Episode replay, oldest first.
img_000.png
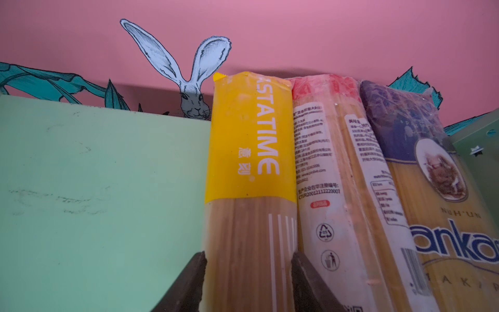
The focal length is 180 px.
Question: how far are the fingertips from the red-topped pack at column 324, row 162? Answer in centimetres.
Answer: 8.9 centimeters

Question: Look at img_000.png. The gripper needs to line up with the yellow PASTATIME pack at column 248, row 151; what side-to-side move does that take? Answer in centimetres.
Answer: Right by 0.3 centimeters

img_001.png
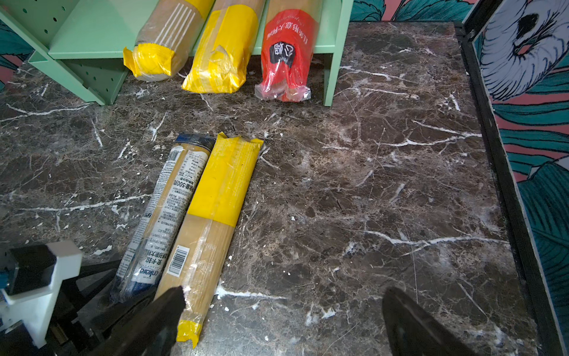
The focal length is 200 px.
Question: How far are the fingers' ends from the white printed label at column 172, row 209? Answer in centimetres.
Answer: 28.7 centimeters

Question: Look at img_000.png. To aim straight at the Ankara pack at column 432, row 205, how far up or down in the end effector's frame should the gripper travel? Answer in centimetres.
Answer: Up by 0.4 centimeters

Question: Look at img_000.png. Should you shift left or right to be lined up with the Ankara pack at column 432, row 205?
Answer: Right

